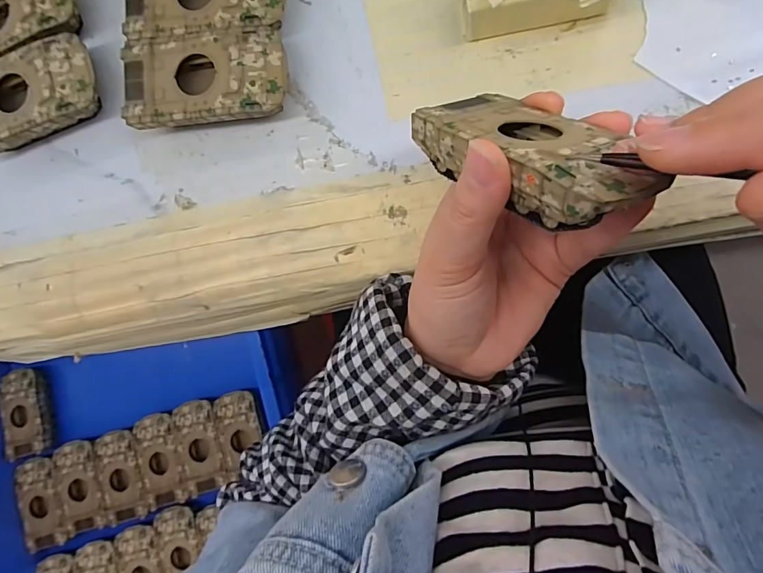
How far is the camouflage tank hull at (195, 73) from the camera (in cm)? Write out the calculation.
Edge pixels: (123, 88), (288, 74)
Physical size: about 9.9 cm
Size in the image = sqrt((288 - 123)^2 + (88 - 74)^2) = 166 px
Focal length: about 450 px
Distance = focal length * physical size / size in the image = 450 * 9.9 / 166 = 26.8 cm
